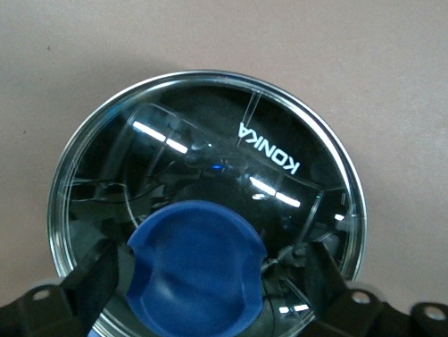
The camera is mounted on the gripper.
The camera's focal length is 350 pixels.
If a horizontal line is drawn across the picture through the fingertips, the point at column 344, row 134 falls above it.
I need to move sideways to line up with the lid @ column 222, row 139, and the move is 0.4 centimeters right.
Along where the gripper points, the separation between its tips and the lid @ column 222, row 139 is 2.8 centimeters.
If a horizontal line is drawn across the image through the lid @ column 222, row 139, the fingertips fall below it.
